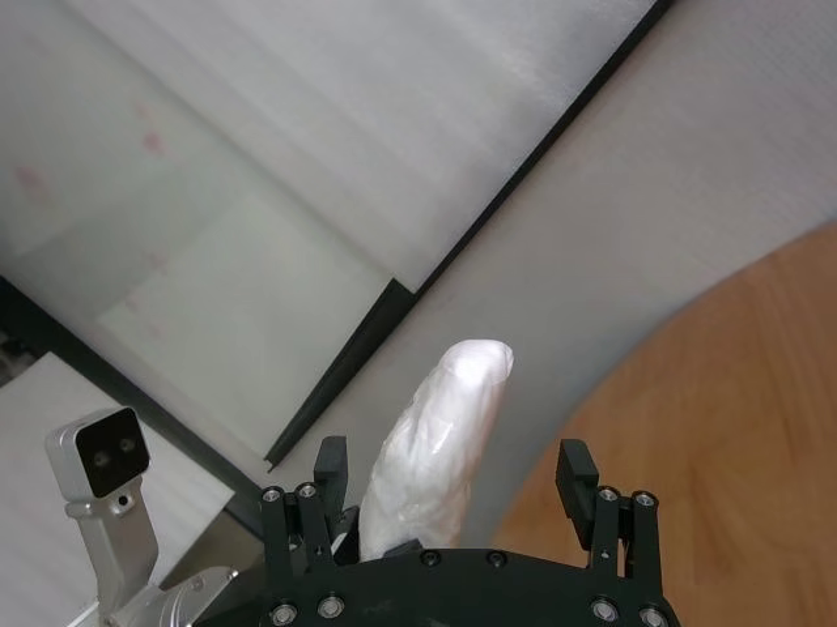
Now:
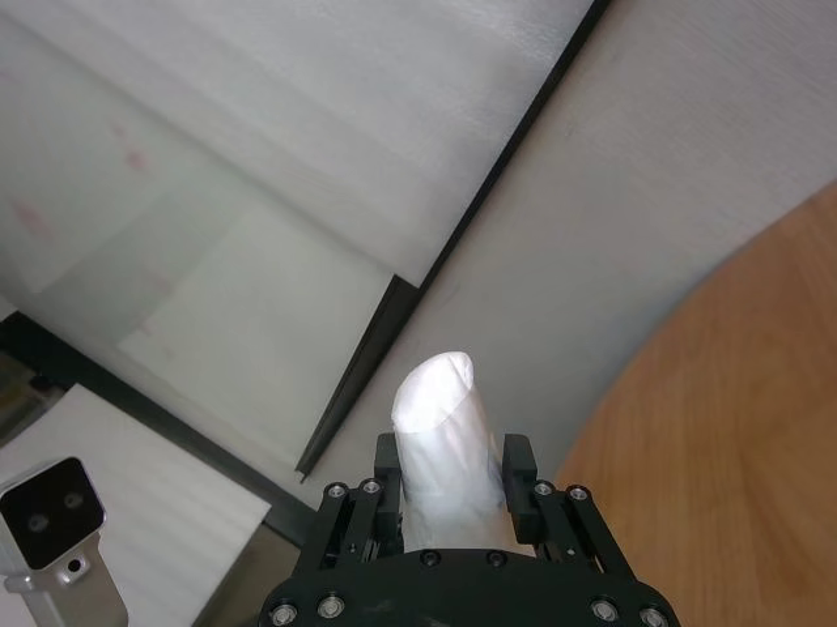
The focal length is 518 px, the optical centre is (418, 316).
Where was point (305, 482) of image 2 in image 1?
[272, 472]
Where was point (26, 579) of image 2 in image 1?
[87, 506]
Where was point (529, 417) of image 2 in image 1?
[502, 425]
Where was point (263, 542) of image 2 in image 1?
[222, 529]
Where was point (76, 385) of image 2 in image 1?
[49, 354]
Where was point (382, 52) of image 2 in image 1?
[411, 77]
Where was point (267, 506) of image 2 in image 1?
[230, 493]
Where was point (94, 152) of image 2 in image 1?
[111, 128]
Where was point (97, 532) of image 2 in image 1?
[141, 475]
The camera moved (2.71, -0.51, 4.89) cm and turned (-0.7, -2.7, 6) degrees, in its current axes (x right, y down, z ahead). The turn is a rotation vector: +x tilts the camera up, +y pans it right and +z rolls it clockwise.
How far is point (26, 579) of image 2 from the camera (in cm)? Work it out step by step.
Match in image 1: (87, 506)
Lens distortion: small
Corrected for the turn = (87, 506) rotated by (0.7, 2.7, -6) degrees = (142, 525)
Shift in x = 142 - 26 = 116 px
Pixels from centre = 142 - 418 = -276 px
Depth = (focal length × move right - pixels from centre × move ahead) / shift = (518 × 2.71 - (-276) × 4.89) / 116 = (1403.78 - (-1349.64)) / 116 = 2753.42 / 116 = 23.7 cm
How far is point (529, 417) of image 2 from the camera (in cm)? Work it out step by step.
Match in image 1: (502, 425)
Lens distortion: small
Corrected for the turn = (502, 425) rotated by (0.7, 2.7, -6) degrees = (538, 409)
Shift in x = 538 - 529 = 9 px, too small to triangulate
Depth ≈ 90.3 cm
